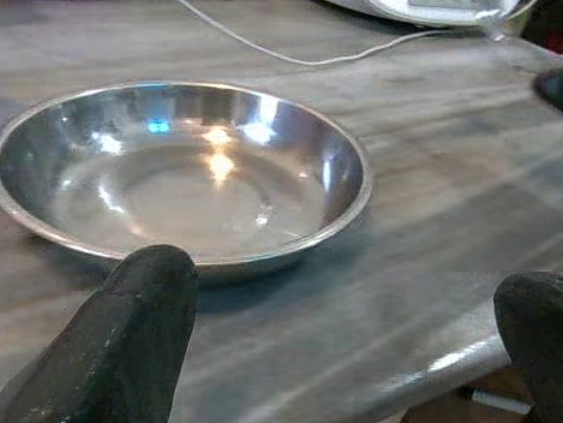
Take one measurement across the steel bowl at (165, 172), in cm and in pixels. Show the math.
Real span ≈ 15.2 cm
Edges: (1, 135), (355, 216)
Span in the image = √((355 - 1)² + (216 - 135)²) = 363 px
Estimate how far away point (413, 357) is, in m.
0.19
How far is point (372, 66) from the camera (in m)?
0.45
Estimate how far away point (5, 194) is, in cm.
17.7
